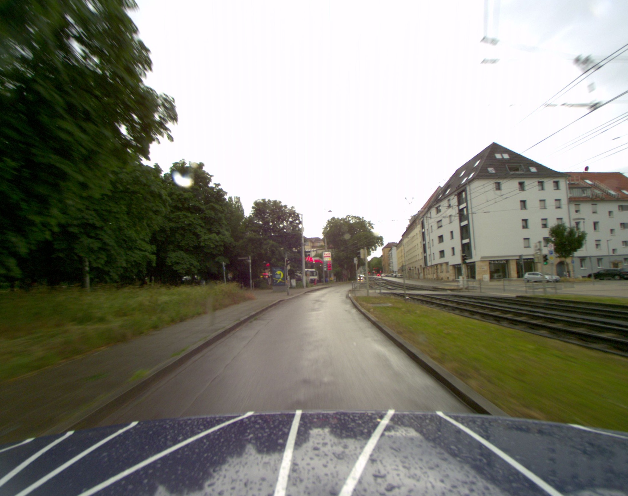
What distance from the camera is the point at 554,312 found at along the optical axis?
12152mm

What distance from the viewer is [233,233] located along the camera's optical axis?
44.8 m

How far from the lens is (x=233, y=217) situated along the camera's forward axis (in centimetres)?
4643

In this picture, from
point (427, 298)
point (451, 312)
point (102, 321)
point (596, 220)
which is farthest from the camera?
point (596, 220)

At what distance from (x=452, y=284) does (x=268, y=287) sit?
100ft

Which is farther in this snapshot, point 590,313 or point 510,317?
point 590,313

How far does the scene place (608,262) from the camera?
47780 millimetres

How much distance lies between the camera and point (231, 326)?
27.5 ft

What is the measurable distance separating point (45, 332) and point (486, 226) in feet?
169

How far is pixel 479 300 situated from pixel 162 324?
1718 cm

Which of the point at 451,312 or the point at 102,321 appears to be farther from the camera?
the point at 451,312

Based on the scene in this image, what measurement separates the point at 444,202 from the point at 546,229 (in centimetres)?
1648

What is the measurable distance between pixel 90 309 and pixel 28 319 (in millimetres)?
1207

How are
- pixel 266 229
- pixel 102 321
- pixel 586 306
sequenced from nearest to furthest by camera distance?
pixel 102 321 < pixel 586 306 < pixel 266 229

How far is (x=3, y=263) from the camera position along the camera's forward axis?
25.2 ft

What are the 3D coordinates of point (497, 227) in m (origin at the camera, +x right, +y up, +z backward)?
(28.53, 2.98, -45.14)

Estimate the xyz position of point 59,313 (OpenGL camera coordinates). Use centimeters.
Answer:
(-633, -161, -631)

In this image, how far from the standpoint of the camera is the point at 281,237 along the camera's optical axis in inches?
1560

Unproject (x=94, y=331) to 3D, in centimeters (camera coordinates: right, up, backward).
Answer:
(-509, -193, -590)

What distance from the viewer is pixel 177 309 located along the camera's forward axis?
994cm

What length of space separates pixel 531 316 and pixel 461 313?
2.49m

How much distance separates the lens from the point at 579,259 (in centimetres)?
4662

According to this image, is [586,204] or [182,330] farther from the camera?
[586,204]
